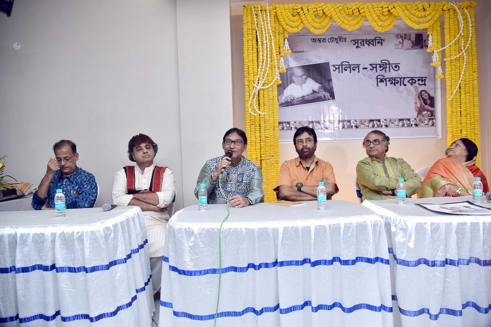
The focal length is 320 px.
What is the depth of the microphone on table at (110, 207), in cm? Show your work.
Edges: (102, 206), (117, 206)
Actual span ≈ 10.5 cm
Span in pixels = 117 - 102 = 15 px
Depth = focal length · actual span / span in pixels = 320 · 10.5 / 15 = 224.0 cm
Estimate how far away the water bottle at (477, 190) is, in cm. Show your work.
Edges: (478, 177), (478, 204)
Actual span ≈ 18.7 cm
Span in pixels = 204 - 177 = 27 px
Depth = focal length · actual span / span in pixels = 320 · 18.7 / 27 = 221.6 cm
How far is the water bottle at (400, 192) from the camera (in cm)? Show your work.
Edges: (401, 178), (401, 204)
Actual span ≈ 17.9 cm
Span in pixels = 204 - 178 = 26 px
Depth = focal length · actual span / span in pixels = 320 · 17.9 / 26 = 220.3 cm
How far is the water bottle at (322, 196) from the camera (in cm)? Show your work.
Edges: (321, 181), (322, 210)
Actual span ≈ 18.3 cm
Span in pixels = √((322 - 321)² + (210 - 181)²) = 29 px
Depth = focal length · actual span / span in pixels = 320 · 18.3 / 29 = 201.9 cm
